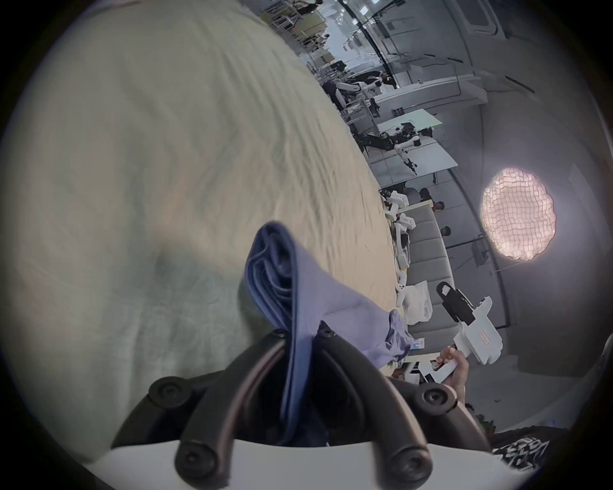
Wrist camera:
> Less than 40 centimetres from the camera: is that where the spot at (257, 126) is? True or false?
True.
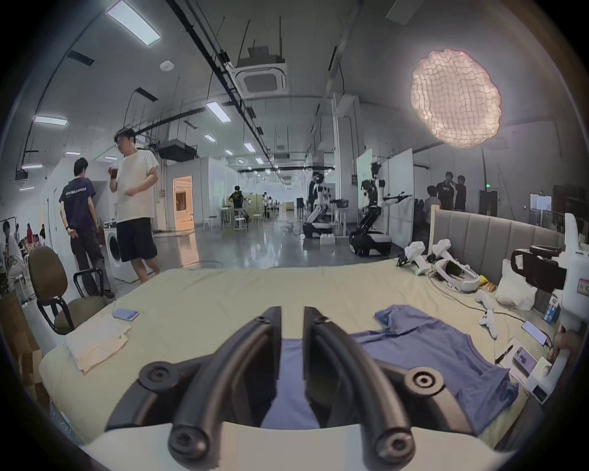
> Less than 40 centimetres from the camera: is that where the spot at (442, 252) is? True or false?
False.
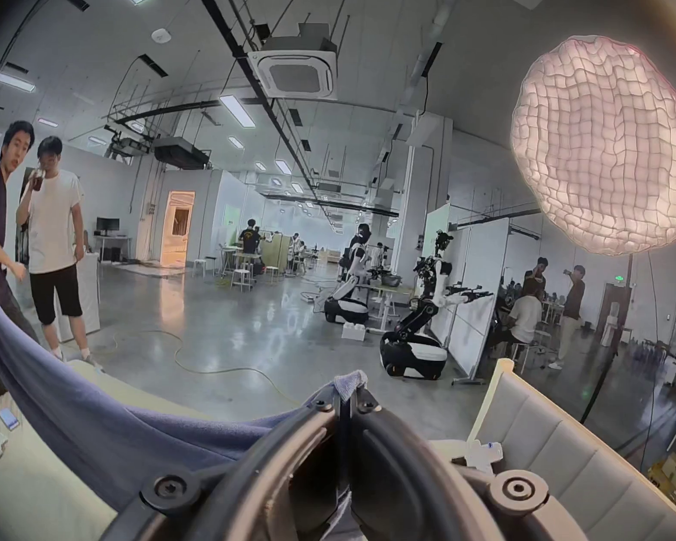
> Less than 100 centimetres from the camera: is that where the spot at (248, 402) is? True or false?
False.
